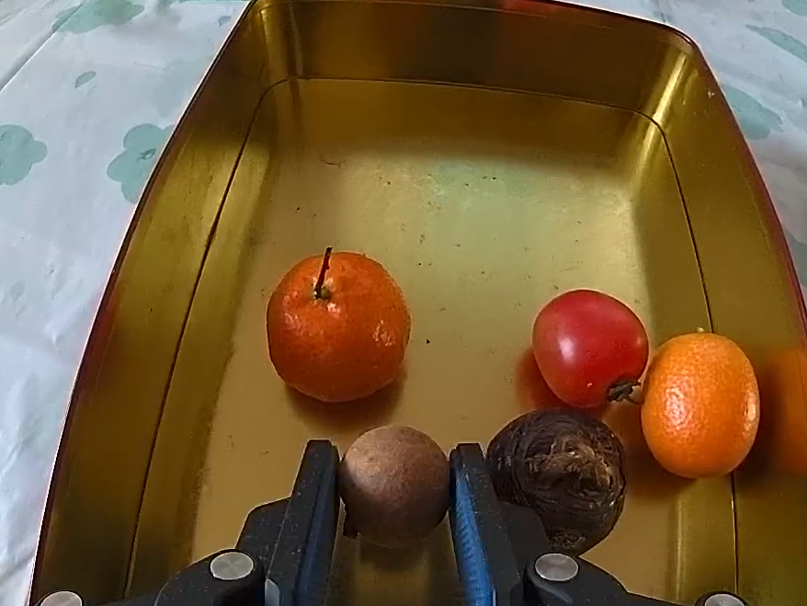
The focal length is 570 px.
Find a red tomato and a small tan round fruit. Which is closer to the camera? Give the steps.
Red tomato: at (589, 341), depth ≈ 14.4 cm
Small tan round fruit: at (395, 470), depth ≈ 11.1 cm
Compare the depths: 11.1 < 14.4
Closer to the camera: small tan round fruit
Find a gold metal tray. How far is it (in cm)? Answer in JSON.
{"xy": [513, 151], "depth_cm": 21.3}
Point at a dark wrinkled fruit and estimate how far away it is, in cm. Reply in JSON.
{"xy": [553, 462], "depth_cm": 12.6}
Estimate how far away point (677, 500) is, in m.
0.15
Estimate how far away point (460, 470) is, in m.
0.11
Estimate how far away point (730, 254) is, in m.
0.16
